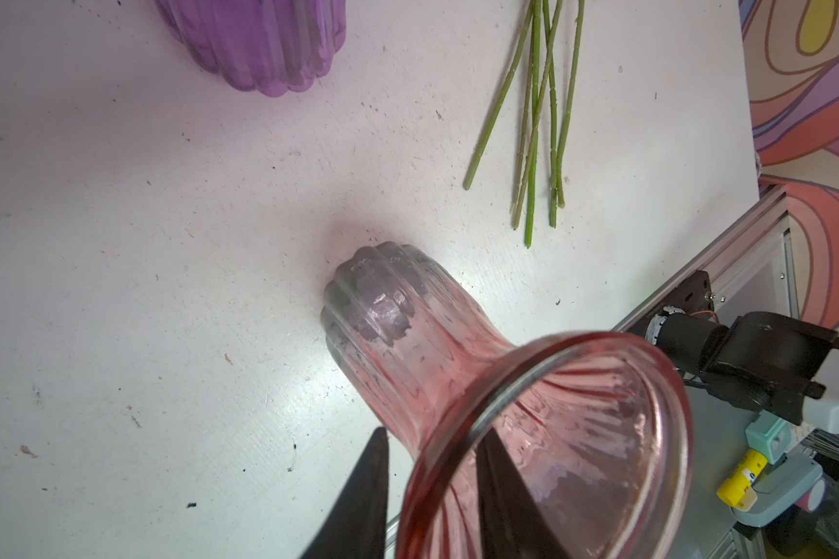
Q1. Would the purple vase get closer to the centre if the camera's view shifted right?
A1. no

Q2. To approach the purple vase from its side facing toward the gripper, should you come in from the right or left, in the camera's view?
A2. right

